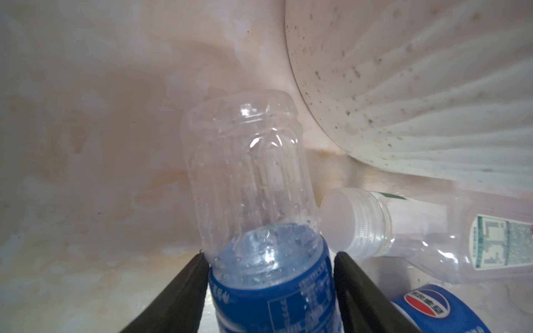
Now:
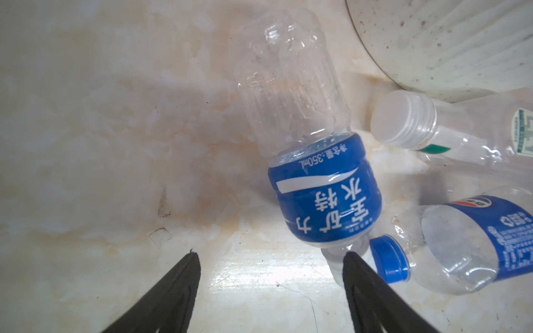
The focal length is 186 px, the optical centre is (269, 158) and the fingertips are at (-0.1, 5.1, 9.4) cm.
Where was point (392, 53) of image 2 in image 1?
[342, 134]
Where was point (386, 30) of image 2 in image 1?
[332, 112]
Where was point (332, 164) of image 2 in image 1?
out of view
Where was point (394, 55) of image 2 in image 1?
[344, 136]
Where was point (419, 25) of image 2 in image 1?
[366, 121]
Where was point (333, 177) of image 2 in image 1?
out of view
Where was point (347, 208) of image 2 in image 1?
out of view
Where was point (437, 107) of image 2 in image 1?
[391, 210]
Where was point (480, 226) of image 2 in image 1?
out of view
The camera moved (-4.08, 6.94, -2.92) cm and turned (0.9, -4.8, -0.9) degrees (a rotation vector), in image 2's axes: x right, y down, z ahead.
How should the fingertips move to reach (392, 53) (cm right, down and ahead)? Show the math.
Match in image 1: (342, 134)
Lens distortion: small
Corrected for the turn = (342, 134) rotated by (-0.9, 4.8, 0.9) degrees = (361, 137)
Parallax in y = 137 − 53 = 84 px
Pixels from centre = 137 − 158 = -21 px
Depth = (focal length × move down − pixels from centre × move ahead) ÷ parallax = (186 × 6.94 − (-21) × (-2.92)) ÷ 84 = (1290.84 − 61.32) ÷ 84 = 1229.52 ÷ 84 = 14.6 cm
Right of the camera ≈ 9.6 cm
Down from the camera ≈ -7.7 cm
From the fingertips = (right, down, depth) − fingertips = (9.6, -7.7, 14.6) − (-0.1, 5.1, 9.4) = (9.7, -12.8, 5.2) cm
Would the fingertips close on that exact spot? no
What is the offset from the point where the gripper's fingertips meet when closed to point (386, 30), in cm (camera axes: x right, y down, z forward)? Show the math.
Match in image 1: (332, 112)
Lens distortion: small, but non-square pixels can throw off triangulation
Depth ≈ 14.8 cm
Right of the camera ≈ 9.3 cm
Down from the camera ≈ -9.5 cm
From the fingertips = (right, down, depth) − fingertips = (9.3, -9.5, 14.8) − (-0.1, 5.1, 9.4) = (9.4, -14.6, 5.4) cm
Would the fingertips close on that exact spot? no
